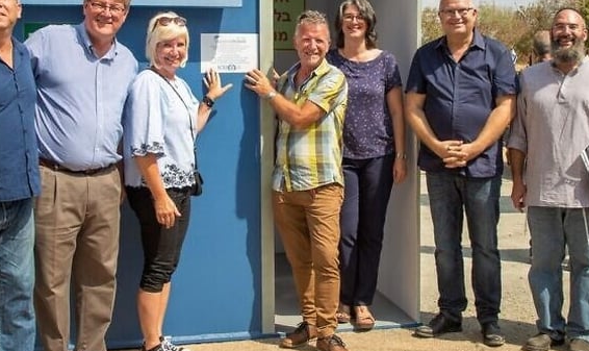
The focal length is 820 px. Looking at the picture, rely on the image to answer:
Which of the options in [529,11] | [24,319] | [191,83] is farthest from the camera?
[529,11]

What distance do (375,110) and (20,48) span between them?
201 centimetres

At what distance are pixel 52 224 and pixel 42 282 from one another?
0.31 meters

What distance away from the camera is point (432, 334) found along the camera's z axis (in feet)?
16.0

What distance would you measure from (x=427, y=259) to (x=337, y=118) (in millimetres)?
2998

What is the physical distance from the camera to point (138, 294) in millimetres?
4242

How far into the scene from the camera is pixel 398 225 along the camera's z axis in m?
5.33

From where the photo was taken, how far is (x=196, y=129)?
4.24m

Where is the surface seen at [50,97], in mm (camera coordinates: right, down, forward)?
(-1129, -361, 3780)

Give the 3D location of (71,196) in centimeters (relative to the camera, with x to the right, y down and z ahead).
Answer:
(-105, 10, 385)

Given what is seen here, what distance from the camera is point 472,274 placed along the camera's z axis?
487 cm

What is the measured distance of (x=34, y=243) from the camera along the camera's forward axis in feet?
12.7

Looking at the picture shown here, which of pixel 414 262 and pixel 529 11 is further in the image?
pixel 529 11

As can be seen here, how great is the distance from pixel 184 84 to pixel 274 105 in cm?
50

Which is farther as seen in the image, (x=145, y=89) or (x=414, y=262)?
(x=414, y=262)

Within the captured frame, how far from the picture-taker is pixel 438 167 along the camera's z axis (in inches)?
184

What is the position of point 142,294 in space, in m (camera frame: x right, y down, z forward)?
(-0.78, 0.61, 4.21)

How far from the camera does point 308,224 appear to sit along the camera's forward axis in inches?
177

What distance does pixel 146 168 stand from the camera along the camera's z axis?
393 cm

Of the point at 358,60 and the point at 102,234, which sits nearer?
the point at 102,234

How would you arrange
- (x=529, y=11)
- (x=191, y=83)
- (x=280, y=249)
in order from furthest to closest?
(x=529, y=11) → (x=280, y=249) → (x=191, y=83)

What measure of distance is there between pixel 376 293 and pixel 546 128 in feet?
6.11

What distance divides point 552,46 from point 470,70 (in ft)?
1.51
